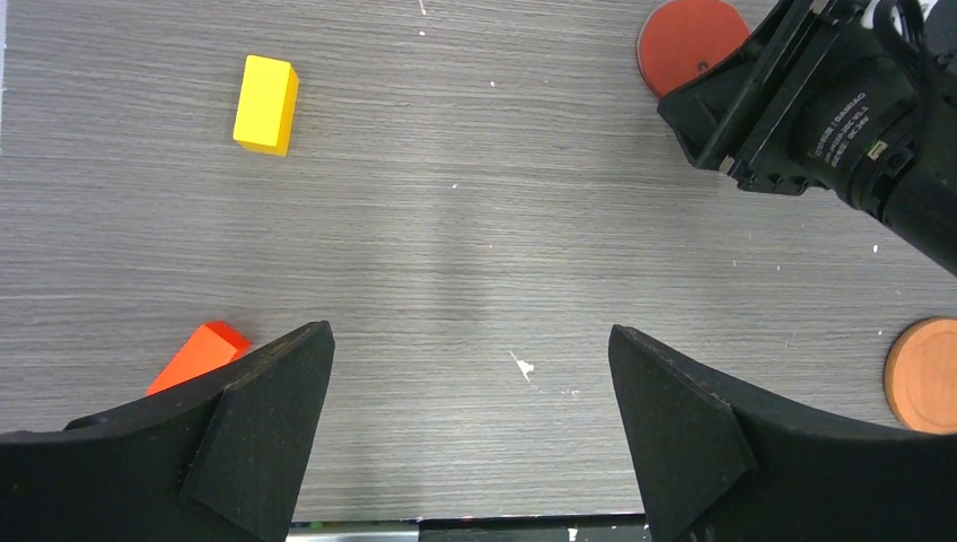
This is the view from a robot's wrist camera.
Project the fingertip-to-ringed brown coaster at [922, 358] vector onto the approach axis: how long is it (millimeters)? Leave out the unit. 97
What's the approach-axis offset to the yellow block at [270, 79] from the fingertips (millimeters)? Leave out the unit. 184
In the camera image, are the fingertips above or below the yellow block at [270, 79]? below
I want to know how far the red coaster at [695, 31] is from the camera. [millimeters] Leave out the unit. 339
